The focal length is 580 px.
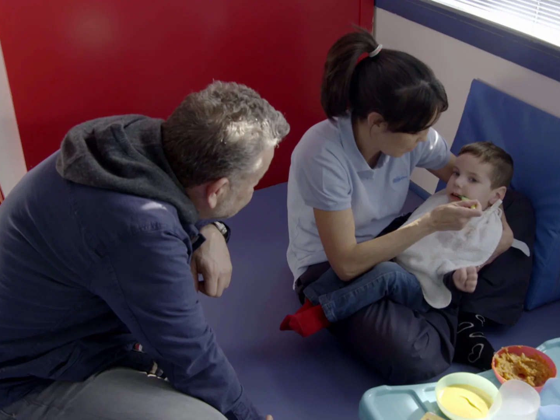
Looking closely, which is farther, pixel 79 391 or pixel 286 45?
pixel 286 45

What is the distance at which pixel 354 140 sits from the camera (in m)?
1.77

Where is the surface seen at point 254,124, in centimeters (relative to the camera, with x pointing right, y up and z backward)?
(-5, 17, -117)

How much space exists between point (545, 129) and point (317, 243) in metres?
0.88

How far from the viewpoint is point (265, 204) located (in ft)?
9.20

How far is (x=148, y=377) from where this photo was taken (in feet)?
4.63

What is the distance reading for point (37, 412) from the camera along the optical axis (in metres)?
1.27

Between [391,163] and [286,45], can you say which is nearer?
[391,163]

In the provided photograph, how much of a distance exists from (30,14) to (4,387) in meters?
1.51

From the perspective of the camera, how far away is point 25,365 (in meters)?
1.22

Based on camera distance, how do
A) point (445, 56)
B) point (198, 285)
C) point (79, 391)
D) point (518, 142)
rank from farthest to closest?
point (445, 56) > point (518, 142) > point (198, 285) > point (79, 391)

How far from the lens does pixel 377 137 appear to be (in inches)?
66.7

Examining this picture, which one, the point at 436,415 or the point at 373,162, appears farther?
the point at 373,162

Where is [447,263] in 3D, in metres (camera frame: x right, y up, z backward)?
(0.55, -0.17, -1.90)

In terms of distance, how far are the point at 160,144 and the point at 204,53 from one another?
1526mm

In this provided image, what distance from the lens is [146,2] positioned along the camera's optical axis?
2.38m

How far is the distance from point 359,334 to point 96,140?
1.03m

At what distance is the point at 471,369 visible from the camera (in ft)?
5.98

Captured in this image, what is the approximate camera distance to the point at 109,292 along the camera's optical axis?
1.14m

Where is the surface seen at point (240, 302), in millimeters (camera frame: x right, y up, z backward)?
(-145, -345, -2177)

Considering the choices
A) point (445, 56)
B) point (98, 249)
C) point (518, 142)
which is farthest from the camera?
point (445, 56)

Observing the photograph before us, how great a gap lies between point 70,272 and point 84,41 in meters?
1.49

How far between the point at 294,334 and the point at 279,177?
1.13 m
